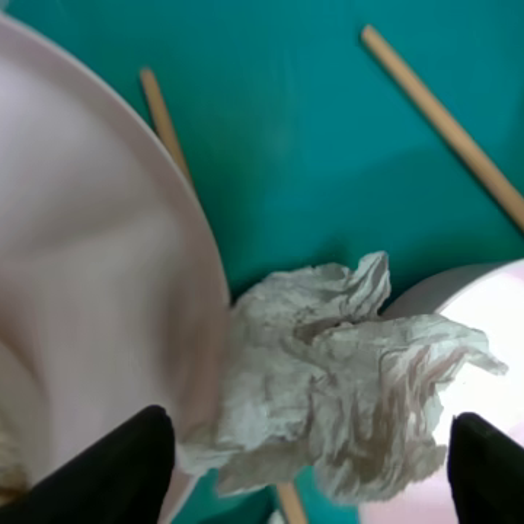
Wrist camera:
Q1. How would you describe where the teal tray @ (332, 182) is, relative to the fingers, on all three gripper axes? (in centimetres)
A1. Seen from the gripper's frame, the fingertips reach the teal tray by moving 0.7 centimeters right, 2.5 centimeters up and 8.9 centimeters forward.

